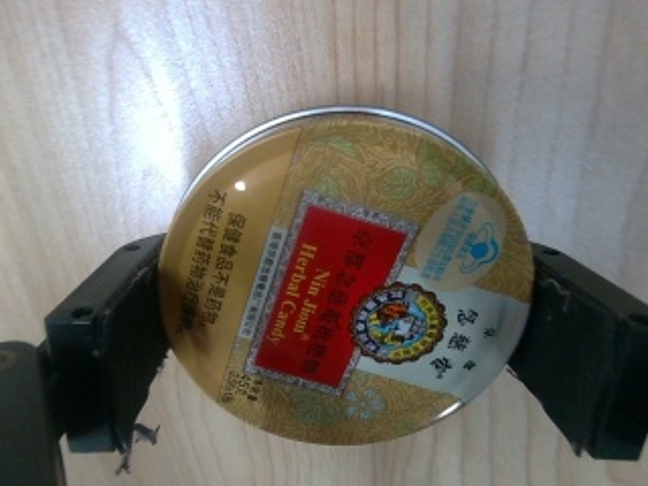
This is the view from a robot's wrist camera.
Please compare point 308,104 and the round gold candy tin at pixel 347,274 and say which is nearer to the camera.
round gold candy tin at pixel 347,274
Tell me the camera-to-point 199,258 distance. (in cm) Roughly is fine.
8
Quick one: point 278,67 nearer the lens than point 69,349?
No
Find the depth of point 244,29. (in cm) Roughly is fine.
9
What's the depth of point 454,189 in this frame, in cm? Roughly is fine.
7
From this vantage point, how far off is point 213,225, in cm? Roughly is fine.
7
